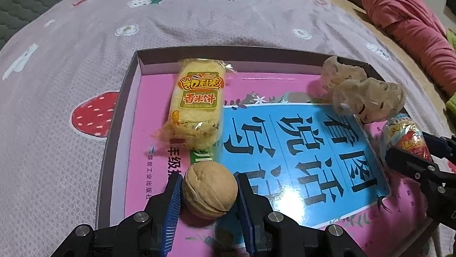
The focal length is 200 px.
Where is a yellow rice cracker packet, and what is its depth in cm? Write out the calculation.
Position in the image: (198, 106)
Edges: (170, 102), (222, 106)
Apparent span = √((222 − 170)² + (106 − 102)²) = 52 px
Real span ≈ 3.9 cm
Depth = focal length × real span ÷ apparent span = 200 × 3.9 ÷ 52 = 15.0 cm
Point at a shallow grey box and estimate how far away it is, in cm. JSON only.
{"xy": [117, 138], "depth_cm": 12.6}
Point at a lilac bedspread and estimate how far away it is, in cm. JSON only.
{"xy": [52, 116], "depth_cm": 15.4}
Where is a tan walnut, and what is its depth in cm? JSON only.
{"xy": [209, 192], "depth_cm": 10.0}
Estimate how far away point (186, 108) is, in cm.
14.0
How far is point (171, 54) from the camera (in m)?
0.184
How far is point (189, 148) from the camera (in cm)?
14.4
